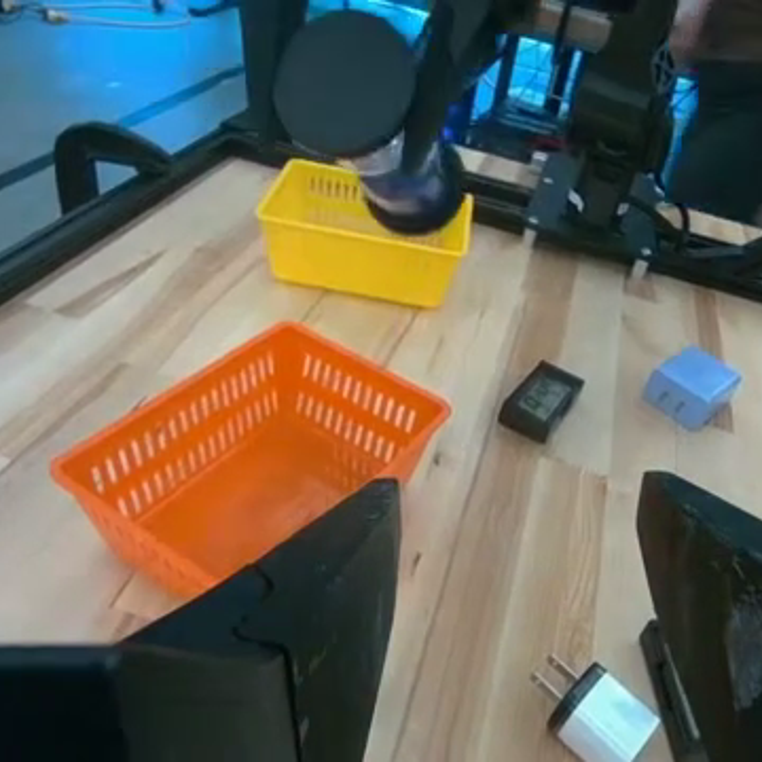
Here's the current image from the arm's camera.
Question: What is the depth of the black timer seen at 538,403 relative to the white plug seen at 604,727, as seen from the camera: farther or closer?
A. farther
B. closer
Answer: A

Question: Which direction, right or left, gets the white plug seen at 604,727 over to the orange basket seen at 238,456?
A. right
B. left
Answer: B

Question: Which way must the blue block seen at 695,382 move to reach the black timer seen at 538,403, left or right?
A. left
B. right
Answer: A

